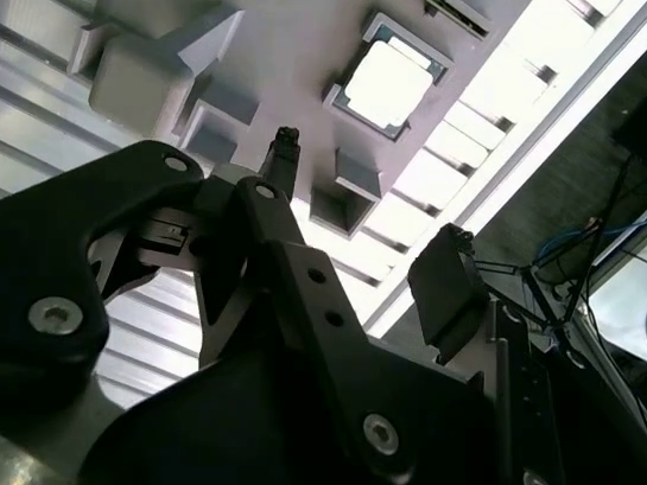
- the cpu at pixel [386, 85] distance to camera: 28.3 centimetres
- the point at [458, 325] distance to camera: 12.6 centimetres
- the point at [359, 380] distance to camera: 7.0 centimetres
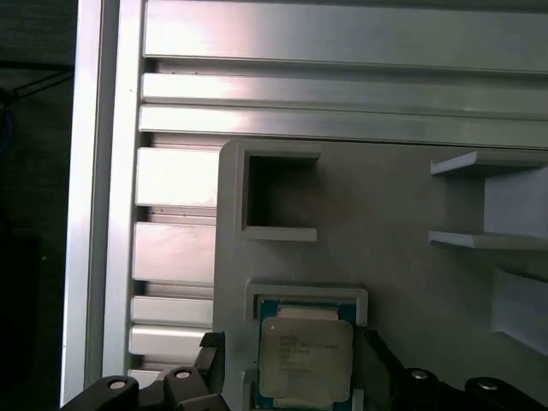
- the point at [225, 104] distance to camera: 18.2 centimetres
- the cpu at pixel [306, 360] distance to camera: 15.7 centimetres
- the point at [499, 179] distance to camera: 15.8 centimetres
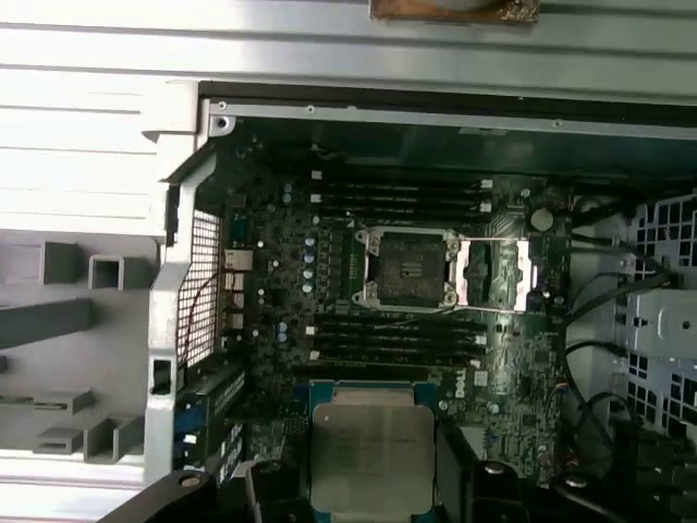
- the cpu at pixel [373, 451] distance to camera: 14.9 centimetres
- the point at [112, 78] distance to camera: 41.5 centimetres
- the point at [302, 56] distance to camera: 41.2 centimetres
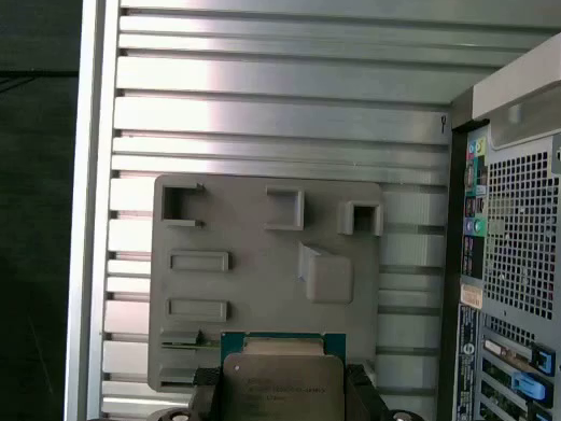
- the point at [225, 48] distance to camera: 41.7 centimetres
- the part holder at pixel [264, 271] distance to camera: 40.9 centimetres
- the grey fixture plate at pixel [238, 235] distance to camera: 40.8 centimetres
